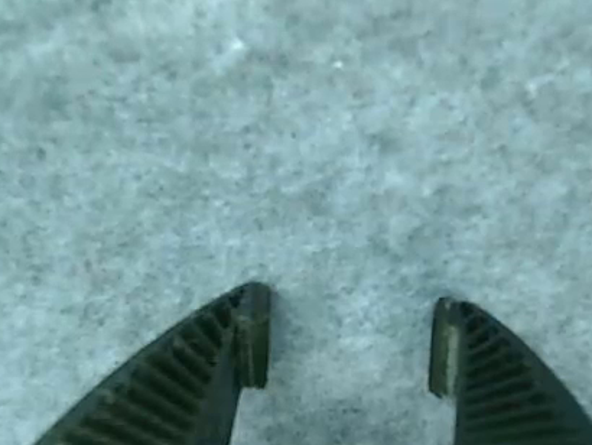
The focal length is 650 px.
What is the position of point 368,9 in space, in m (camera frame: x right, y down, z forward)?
(0.011, -0.033, 0.099)

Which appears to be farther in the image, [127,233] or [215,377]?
[127,233]

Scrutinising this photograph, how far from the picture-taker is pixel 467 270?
11.6 centimetres

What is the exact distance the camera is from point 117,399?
91mm

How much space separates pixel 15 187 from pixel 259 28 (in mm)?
50

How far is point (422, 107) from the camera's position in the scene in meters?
0.105

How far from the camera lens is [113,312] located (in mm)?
123

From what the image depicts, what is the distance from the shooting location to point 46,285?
0.121 metres

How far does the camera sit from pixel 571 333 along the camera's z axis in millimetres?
121

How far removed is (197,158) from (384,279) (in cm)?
4.0

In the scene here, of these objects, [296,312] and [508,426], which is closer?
[508,426]

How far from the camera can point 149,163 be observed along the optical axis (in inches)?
4.36

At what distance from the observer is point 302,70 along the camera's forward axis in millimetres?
103

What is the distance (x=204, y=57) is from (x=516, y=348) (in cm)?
6.7

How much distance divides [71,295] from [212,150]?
0.039 meters

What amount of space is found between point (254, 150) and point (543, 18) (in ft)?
0.165

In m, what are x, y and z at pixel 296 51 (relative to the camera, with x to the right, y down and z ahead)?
(0.000, -0.027, 0.102)

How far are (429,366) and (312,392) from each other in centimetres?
2.4

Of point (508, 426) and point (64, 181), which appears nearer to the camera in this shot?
point (508, 426)

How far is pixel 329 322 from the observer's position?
122 mm

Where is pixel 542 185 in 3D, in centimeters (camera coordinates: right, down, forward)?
(4.2, -0.6, 10.9)
